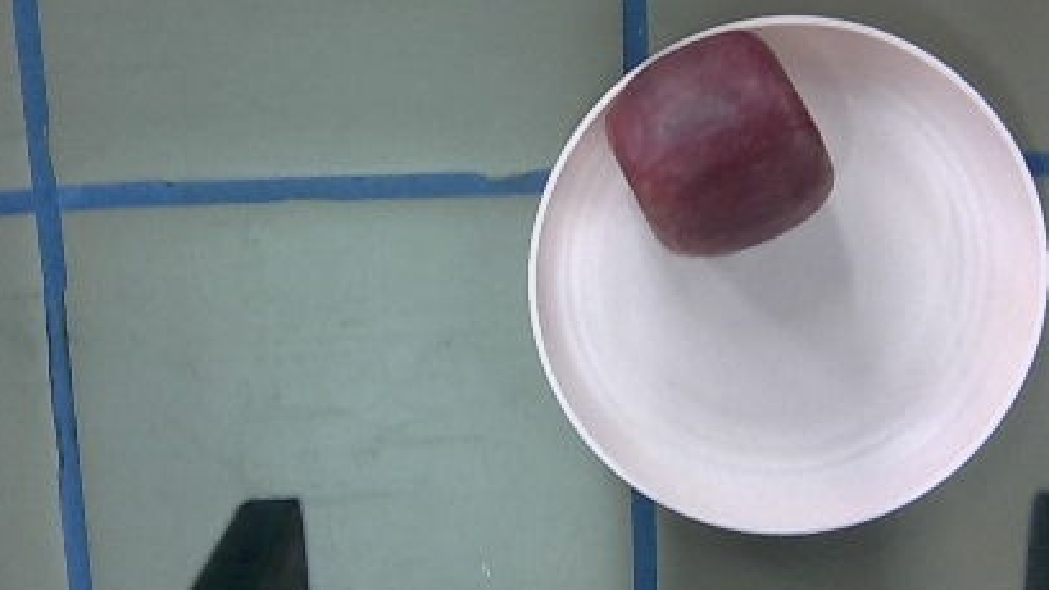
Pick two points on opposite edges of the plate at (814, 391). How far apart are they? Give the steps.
Actual size ≈ 19.7 cm
Edge pixels: (529, 274), (1047, 274)
Apparent size = 1047 - 529 = 518 px
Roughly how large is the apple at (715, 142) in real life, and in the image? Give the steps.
Actual size ≈ 7.3 cm
Edge pixels: (670, 52), (764, 240)
Apparent size = sqrt((764 - 670)^2 + (240 - 52)^2) = 210 px
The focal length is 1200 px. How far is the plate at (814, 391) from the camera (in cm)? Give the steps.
Depth = focal length * actual size / apparent size = 1200 * 19.7 / 518 = 45.6 cm
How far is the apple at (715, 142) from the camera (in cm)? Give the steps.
Depth = focal length * actual size / apparent size = 1200 * 7.3 / 210 = 41.7 cm
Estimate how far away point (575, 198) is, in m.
0.458
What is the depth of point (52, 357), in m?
0.492
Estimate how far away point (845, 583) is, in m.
0.503
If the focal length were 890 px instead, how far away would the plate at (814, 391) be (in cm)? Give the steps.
Depth = focal length * actual size / apparent size = 890 * 19.7 / 518 = 33.8 cm
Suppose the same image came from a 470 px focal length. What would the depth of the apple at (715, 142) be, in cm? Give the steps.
Depth = focal length * actual size / apparent size = 470 * 7.3 / 210 = 16.3 cm
